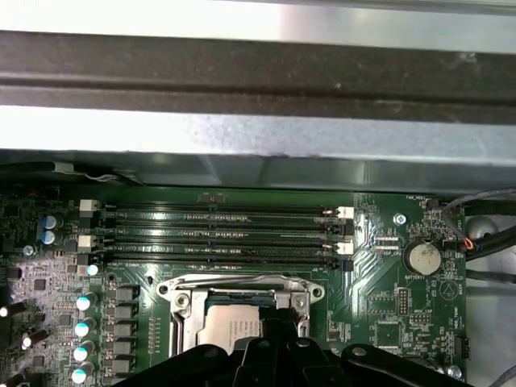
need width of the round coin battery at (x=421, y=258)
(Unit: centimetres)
about 2.3 cm
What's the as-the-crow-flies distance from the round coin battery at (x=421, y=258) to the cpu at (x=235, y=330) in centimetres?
about 12.1 cm
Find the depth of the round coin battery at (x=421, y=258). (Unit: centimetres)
about 19.5 cm
